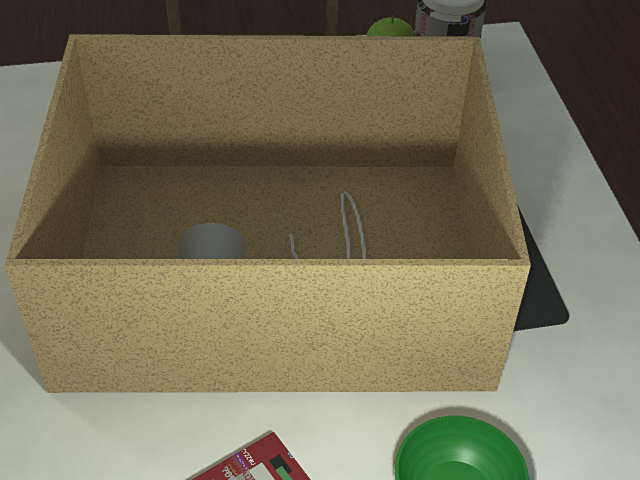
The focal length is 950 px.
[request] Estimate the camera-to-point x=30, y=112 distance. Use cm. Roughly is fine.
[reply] 111 centimetres
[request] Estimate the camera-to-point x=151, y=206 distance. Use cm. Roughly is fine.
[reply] 100 centimetres
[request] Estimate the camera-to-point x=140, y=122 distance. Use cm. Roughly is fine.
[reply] 100 centimetres
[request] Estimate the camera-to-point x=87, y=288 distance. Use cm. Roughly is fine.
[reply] 74 centimetres
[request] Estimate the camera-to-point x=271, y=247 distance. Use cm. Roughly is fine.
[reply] 96 centimetres
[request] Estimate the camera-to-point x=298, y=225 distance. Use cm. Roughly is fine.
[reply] 99 centimetres
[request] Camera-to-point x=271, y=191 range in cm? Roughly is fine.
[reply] 102 centimetres
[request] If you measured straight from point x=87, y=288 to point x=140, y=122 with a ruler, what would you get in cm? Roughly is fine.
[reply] 30 centimetres
